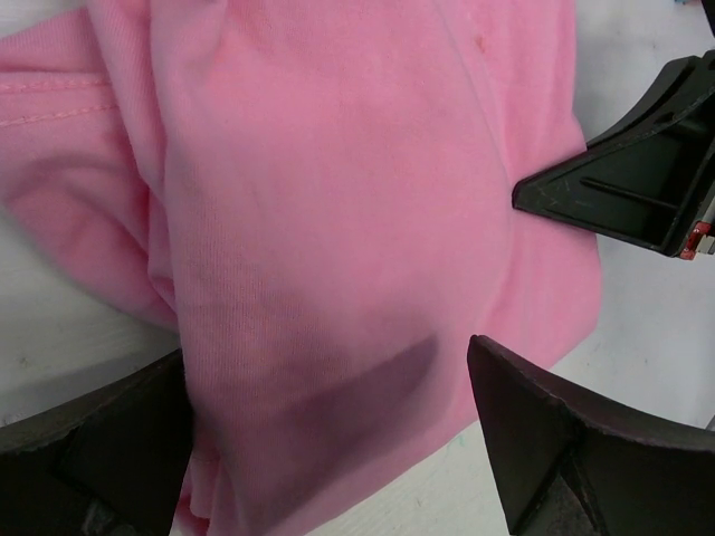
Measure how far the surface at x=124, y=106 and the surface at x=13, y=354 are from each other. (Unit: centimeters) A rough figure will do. About 8 cm
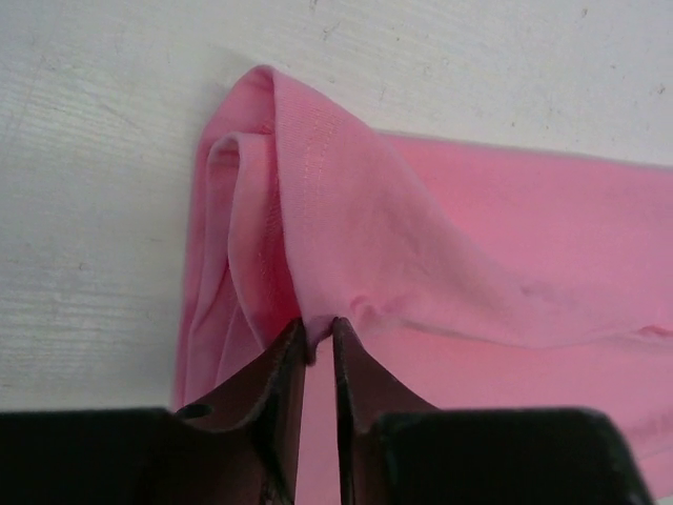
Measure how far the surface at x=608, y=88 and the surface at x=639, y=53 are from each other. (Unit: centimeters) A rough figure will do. About 3 cm
